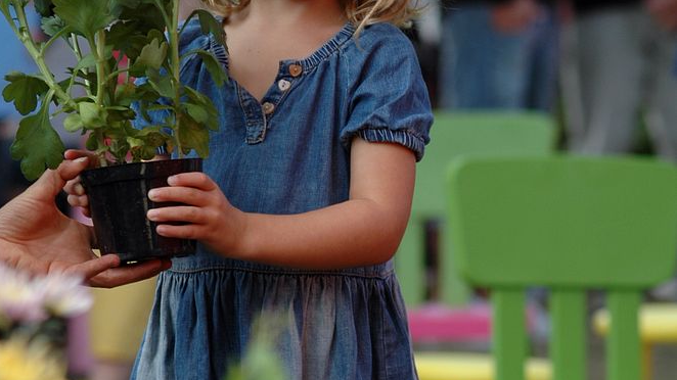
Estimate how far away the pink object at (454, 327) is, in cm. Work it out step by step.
Opposite edges: (408, 324), (491, 322)
True span ≈ 20.7 cm
Span in the image = √((491 - 408)² + (324 - 322)²) = 83 px
Focal length ≈ 3350 px
Depth = focal length × true span / span in the image = 3350 × 20.7 / 83 = 835.5 cm
